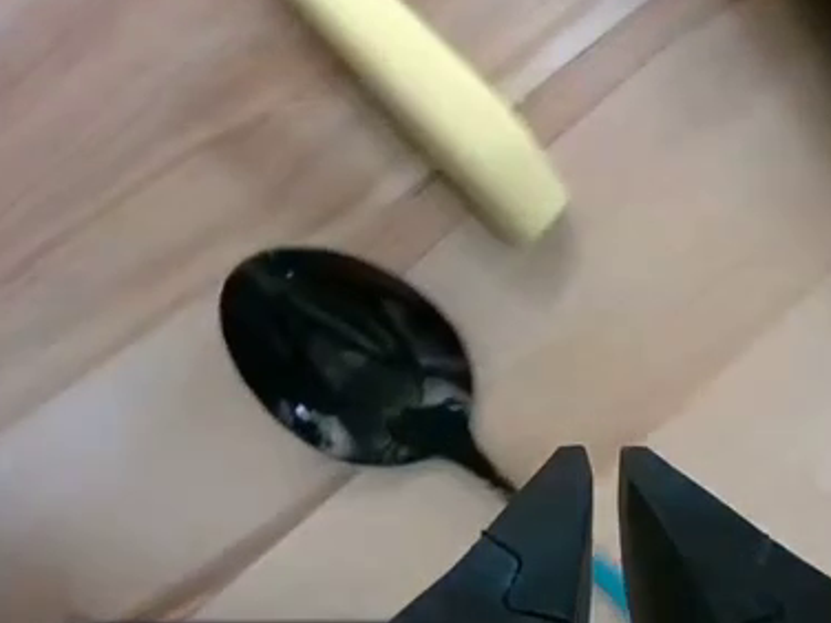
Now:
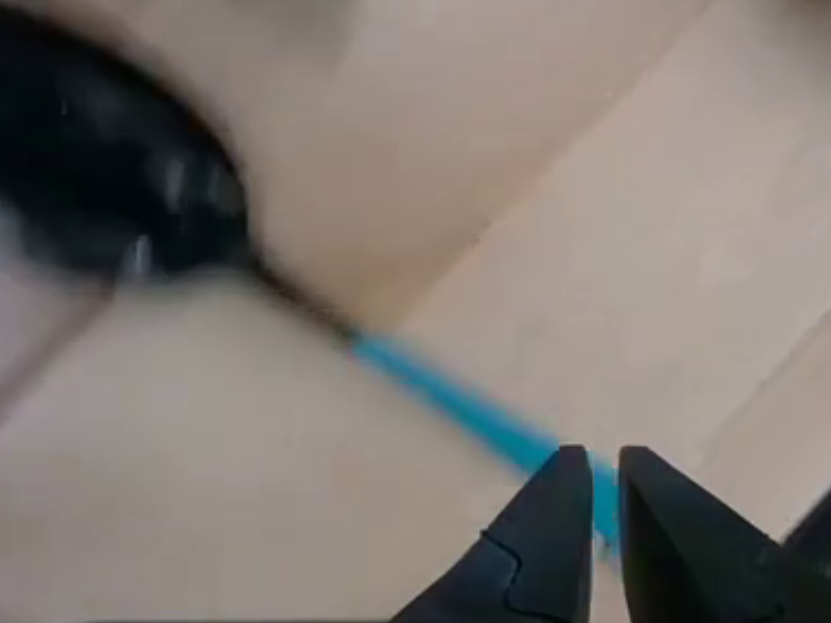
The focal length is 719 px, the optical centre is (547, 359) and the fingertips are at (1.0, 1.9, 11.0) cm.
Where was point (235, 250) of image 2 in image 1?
[456, 446]
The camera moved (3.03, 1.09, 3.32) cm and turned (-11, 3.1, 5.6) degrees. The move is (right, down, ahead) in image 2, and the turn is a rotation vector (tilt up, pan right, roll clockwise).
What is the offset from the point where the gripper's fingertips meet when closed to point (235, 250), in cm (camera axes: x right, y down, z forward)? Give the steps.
Match in image 1: (456, 446)
Lens distortion: small
Without the rotation = (456, 446) rotated by (11, -3.1, -5.6) degrees = (419, 318)
Shift in x = 419 − 235 = 184 px
Pixels from centre = 419 − 547 = -128 px
Depth = (focal length × move right − pixels from centre × move ahead) ÷ shift = (719 × 3.03 − (-128) × 3.32) ÷ 184 = (2178.57 − (-424.96)) ÷ 184 = 2603.53 ÷ 184 = 14.1 cm
Right of the camera = (x − centre x) × depth ÷ focal length = (235 − 547) × 14.1 ÷ 719 = -6.1 cm
Down from the camera = (y − centre y) × depth ÷ focal length = (250 − 359) × 14.1 ÷ 719 = -2.1 cm
From the fingertips = (right, down, depth) − fingertips = (-6.1, -2.1, 14.1) − (1.0, 1.9, 11.0) = (-7.1, -4.0, 3.1) cm
Would the fingertips close on that exact spot? no
